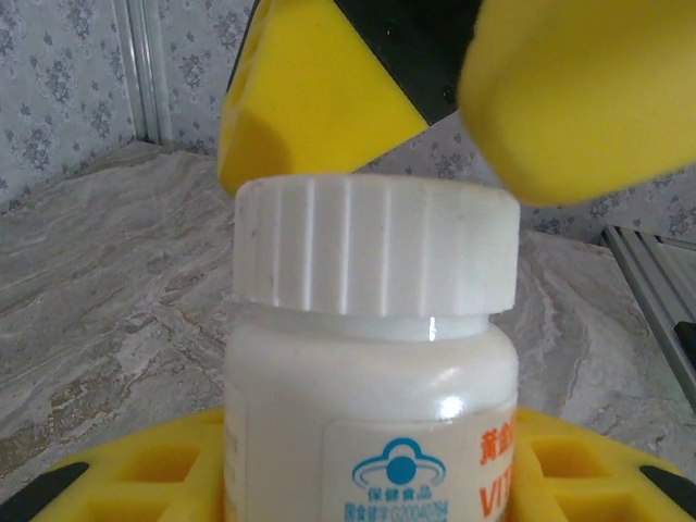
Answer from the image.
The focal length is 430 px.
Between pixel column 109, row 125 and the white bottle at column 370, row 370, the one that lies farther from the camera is pixel column 109, row 125.
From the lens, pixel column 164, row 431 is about 7.1cm away.
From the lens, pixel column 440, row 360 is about 4.8cm away.
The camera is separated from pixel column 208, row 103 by 66.2cm.
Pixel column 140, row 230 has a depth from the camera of 46.4cm.
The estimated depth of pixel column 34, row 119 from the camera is 49.1cm.
